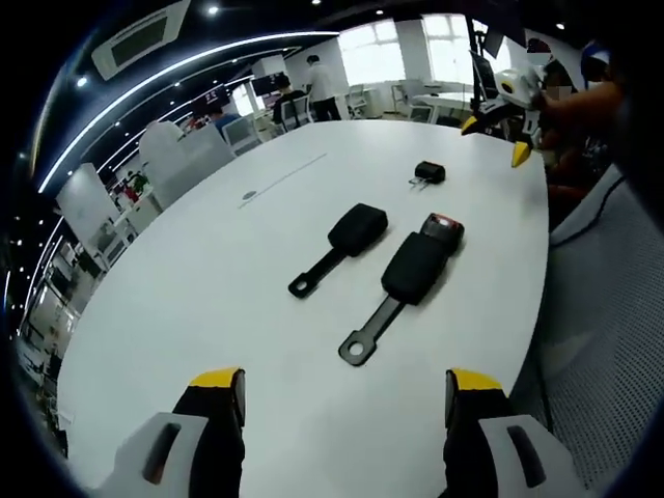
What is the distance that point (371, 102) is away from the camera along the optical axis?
11.130ft

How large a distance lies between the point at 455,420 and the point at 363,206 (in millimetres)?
271

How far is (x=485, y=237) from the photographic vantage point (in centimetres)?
25.4

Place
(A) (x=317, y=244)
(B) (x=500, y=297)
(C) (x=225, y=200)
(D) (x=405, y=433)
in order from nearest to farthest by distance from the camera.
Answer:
(D) (x=405, y=433)
(B) (x=500, y=297)
(A) (x=317, y=244)
(C) (x=225, y=200)

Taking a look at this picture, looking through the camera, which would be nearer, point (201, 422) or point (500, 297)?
point (201, 422)

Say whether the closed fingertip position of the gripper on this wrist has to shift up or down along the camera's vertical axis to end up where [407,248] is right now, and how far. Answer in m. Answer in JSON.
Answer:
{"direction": "up", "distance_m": 0.077}

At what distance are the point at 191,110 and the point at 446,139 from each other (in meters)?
4.852

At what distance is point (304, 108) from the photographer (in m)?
2.157

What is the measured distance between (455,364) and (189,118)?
504.6 cm

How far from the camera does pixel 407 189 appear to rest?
1.190ft

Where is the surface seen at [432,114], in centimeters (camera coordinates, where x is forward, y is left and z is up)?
(155.9, -82.3, 138.8)

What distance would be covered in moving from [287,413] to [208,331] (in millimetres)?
162

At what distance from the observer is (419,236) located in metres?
0.235

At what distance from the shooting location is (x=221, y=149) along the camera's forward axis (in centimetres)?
91.3

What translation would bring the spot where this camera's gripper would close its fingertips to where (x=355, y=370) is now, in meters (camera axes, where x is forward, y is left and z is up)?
(0.071, -0.008, -0.039)

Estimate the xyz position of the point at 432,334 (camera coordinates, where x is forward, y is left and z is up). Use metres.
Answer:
(0.192, -0.086, -0.067)

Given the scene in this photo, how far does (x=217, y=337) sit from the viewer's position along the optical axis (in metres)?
0.240

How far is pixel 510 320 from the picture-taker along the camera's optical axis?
17.5 cm

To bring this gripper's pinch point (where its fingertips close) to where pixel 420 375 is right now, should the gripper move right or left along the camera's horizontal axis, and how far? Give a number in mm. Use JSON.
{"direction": "right", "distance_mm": 66}

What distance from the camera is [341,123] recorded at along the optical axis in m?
0.851

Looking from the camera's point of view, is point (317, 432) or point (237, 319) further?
point (237, 319)

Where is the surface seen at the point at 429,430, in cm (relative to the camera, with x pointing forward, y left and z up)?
(13.5, -7.2, -13.6)

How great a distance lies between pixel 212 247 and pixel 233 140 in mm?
2361

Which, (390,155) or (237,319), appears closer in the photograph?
(237,319)

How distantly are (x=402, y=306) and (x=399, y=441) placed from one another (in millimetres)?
134

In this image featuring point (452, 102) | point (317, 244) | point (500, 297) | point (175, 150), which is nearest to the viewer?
point (500, 297)

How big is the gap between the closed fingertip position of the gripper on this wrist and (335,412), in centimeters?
8.6
